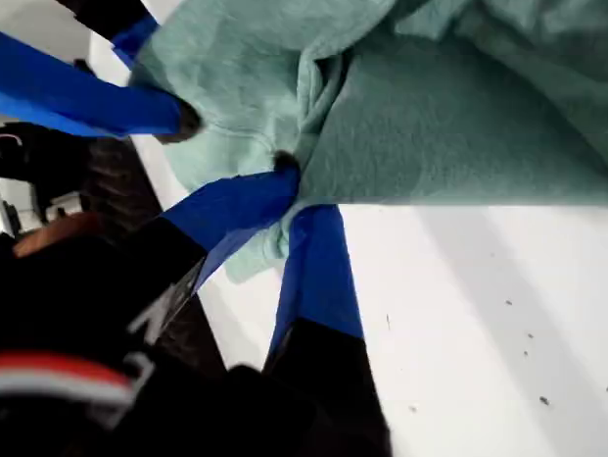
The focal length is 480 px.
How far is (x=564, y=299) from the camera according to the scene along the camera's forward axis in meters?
0.179

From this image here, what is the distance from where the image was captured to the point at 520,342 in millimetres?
203

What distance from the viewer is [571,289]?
0.578 ft

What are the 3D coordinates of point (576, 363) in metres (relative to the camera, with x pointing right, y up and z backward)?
(0.102, -0.051, -0.184)

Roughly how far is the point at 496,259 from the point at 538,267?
0.059ft

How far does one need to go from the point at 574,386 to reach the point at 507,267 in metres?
0.051

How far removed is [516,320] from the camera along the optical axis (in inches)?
7.90

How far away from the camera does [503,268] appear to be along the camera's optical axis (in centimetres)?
19.8

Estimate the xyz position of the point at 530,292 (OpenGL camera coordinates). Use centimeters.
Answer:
(8.9, -2.5, -19.1)

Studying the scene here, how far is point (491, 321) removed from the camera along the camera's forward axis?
21.2cm

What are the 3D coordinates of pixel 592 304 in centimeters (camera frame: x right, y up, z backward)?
(10.1, -2.7, -17.1)

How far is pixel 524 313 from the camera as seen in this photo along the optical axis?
19.6 centimetres

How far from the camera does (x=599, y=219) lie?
0.160 meters

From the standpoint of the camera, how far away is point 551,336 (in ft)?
0.620
